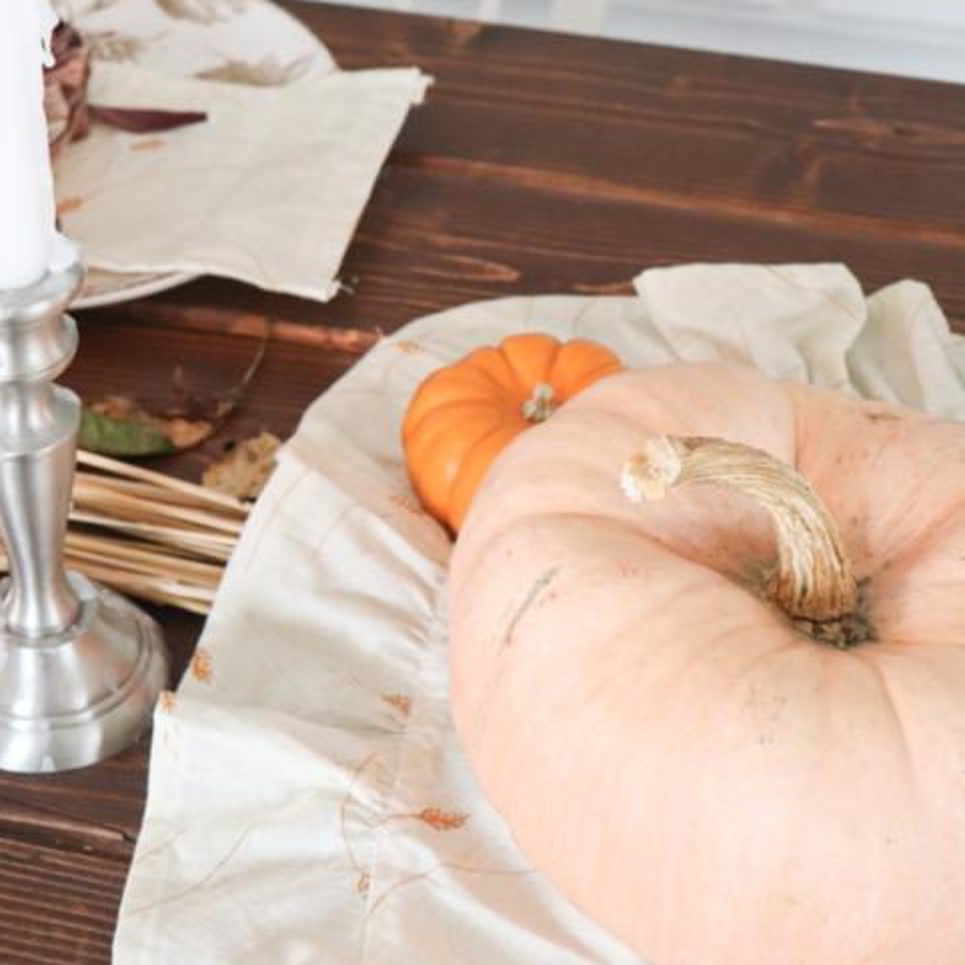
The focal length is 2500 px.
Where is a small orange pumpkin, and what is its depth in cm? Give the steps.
Position in the image: (489, 411)
Endpoints: (411, 477), (583, 337)
Apparent size = sqrt((583 - 411)**2 + (477 - 337)**2) = 222 px
True size ~ 7.3 cm
Depth = focal length * true size / apparent size = 2500 * 7.3 / 222 = 82.2 cm
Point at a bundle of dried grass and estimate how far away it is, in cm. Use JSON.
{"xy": [101, 513], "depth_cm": 83.4}
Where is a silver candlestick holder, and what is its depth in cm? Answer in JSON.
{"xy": [35, 617], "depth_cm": 75.5}
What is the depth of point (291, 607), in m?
0.786
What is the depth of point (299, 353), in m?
0.919
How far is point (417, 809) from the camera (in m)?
0.731
